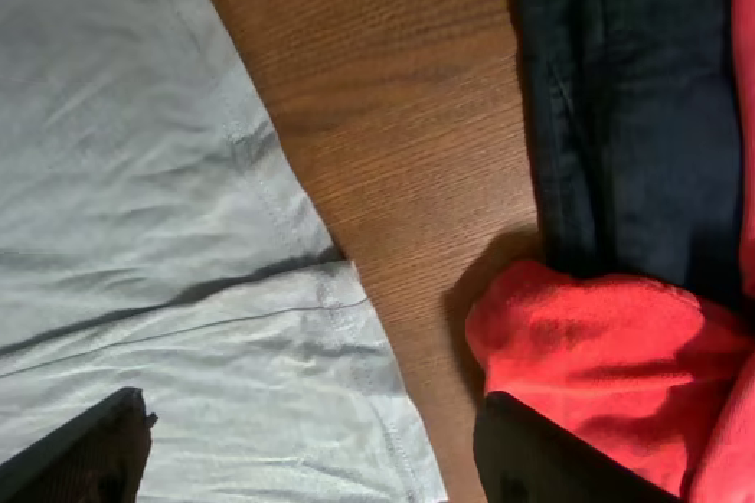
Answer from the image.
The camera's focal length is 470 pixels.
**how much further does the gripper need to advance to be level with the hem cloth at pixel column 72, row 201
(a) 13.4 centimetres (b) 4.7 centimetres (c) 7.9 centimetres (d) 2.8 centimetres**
(a)

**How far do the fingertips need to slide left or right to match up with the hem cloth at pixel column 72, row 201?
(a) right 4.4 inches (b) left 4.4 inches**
(b)

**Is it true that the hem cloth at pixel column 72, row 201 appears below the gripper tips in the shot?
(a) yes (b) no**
(b)

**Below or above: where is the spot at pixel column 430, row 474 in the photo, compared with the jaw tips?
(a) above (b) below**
(b)

